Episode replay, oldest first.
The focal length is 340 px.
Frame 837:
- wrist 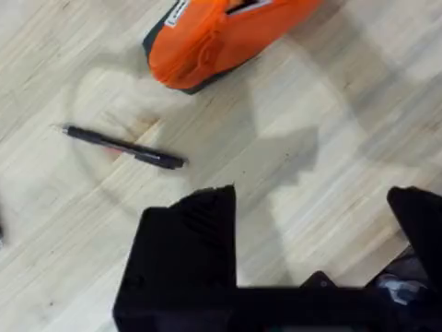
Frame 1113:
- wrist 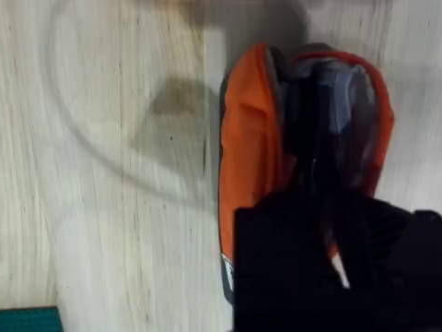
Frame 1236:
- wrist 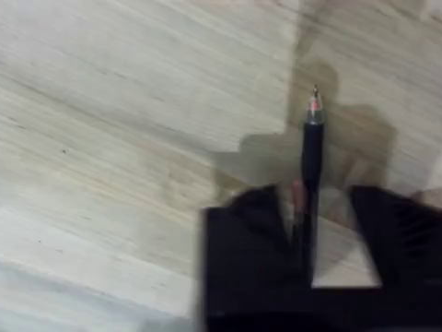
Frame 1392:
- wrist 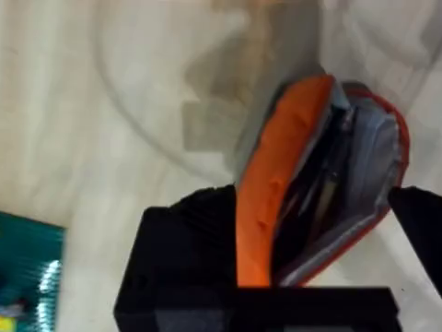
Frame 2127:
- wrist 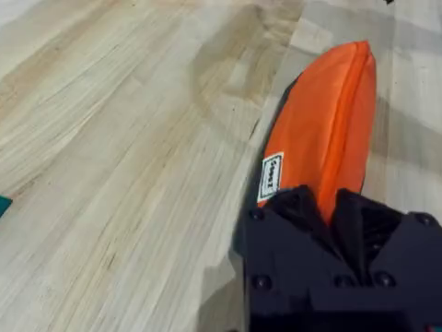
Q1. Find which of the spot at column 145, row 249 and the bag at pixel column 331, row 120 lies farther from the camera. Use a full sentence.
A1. Of the spot at column 145, row 249 and the bag at pixel column 331, row 120, the camera is farther from the spot at column 145, row 249.

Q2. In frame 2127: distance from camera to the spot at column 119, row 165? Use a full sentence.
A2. In camera coordinates, the spot at column 119, row 165 has a depth of 279 mm.

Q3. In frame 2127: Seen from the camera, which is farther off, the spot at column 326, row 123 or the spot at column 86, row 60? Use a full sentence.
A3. Out of the spot at column 326, row 123 and the spot at column 86, row 60, the one further from the camera is the spot at column 86, row 60.

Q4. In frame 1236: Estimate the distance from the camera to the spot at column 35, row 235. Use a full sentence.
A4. Along the camera's viewing axis, the spot at column 35, row 235 is 236 mm out.

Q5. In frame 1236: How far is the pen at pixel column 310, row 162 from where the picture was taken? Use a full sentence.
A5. Looking through the camera, the pen at pixel column 310, row 162 is about 188 mm away.

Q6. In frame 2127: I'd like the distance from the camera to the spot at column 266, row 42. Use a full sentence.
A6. The spot at column 266, row 42 is at a depth of 416 mm.

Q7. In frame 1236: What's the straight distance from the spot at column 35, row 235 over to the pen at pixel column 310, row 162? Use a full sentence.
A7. From the spot at column 35, row 235 to the pen at pixel column 310, row 162 it is 191 mm.

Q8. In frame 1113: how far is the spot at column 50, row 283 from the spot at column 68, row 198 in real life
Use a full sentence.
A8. A string stretched from the spot at column 68, row 198 to the spot at column 50, row 283 would measure 90 mm.

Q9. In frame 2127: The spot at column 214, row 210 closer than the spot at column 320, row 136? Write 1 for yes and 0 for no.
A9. 0

